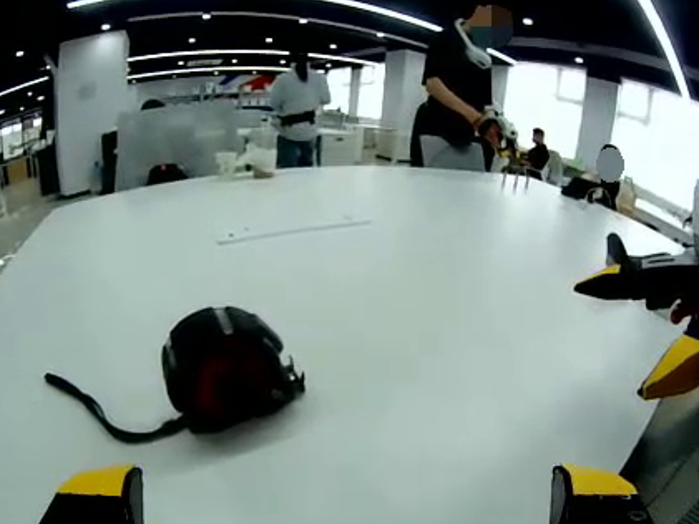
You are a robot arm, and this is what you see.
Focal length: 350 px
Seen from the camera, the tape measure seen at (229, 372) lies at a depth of 0.21 meters.
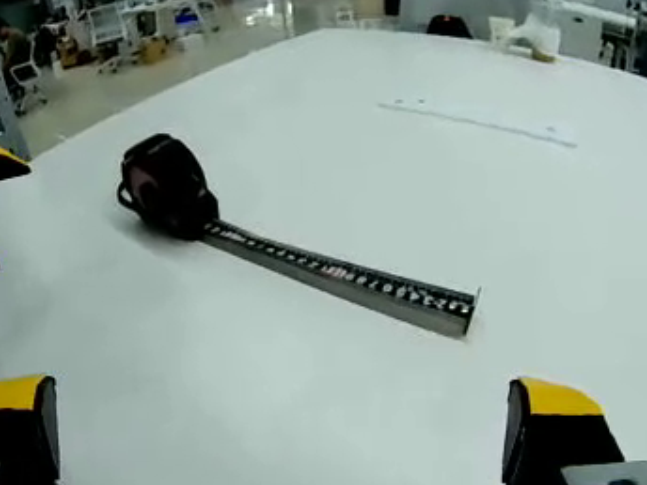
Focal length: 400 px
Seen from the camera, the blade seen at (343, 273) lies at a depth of 0.29 meters.
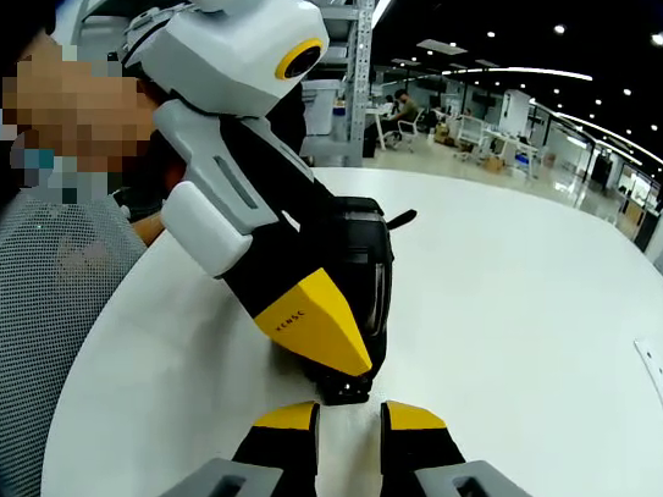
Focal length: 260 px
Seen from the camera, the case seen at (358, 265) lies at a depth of 0.11 meters.
